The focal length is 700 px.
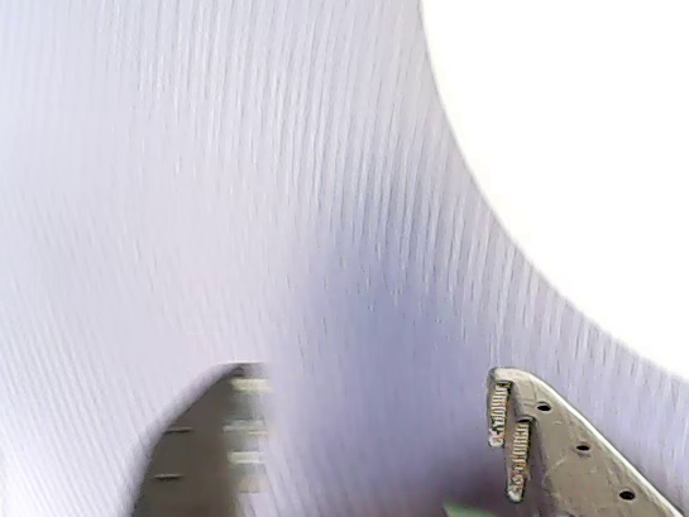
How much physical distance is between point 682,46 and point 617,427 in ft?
0.43

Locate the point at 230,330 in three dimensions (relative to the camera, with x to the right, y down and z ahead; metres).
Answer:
(-0.041, 0.026, 0.243)

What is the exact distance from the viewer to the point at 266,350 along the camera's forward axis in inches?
9.50

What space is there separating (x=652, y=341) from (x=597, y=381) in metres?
0.02

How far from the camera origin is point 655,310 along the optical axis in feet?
0.68

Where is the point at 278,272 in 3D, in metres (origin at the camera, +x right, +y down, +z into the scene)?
(-0.022, 0.005, 0.233)

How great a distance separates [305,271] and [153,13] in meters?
0.11

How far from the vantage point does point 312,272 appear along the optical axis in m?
0.23

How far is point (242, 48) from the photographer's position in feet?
0.72

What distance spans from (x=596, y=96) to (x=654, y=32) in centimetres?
3.1

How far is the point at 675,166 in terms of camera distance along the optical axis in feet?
0.65

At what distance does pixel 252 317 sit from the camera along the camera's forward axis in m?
0.24

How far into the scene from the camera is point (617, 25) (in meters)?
0.20

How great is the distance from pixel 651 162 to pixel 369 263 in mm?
98

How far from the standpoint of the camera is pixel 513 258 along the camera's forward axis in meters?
0.22

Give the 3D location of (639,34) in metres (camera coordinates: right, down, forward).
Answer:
(0.094, -0.073, 0.197)

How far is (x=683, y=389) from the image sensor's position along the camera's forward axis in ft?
0.68

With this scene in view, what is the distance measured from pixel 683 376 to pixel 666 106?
0.294 feet
